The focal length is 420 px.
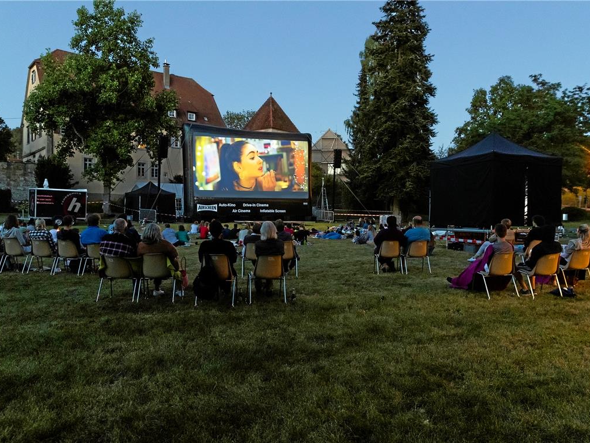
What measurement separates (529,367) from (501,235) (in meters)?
3.24

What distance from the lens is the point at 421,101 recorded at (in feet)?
97.0

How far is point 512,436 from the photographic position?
2406 millimetres

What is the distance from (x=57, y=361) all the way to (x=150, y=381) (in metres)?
0.99

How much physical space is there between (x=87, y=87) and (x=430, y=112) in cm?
2280

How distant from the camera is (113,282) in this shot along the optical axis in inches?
289

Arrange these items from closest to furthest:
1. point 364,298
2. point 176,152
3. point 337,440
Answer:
point 337,440 → point 364,298 → point 176,152

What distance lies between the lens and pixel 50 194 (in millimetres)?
22844

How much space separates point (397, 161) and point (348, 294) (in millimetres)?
23830

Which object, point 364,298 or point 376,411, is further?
point 364,298

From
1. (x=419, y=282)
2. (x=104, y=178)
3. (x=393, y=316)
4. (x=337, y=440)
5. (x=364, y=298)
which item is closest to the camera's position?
(x=337, y=440)

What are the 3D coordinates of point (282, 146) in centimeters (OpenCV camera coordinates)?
(-54, -329, 1825)

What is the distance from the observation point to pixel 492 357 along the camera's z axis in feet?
11.9

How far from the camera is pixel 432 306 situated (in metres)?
5.51

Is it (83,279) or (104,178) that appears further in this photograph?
(104,178)

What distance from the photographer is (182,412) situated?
2.68 m

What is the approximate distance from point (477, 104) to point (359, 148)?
1136 cm

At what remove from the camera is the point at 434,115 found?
29.2 metres

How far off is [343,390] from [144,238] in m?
3.70

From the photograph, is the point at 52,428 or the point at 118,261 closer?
the point at 52,428

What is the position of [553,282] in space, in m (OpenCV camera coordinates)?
(4.46, 1.06, 7.16)

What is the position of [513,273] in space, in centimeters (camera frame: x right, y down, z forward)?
(339, 81, 642)

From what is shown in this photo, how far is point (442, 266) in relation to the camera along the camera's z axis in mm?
9434
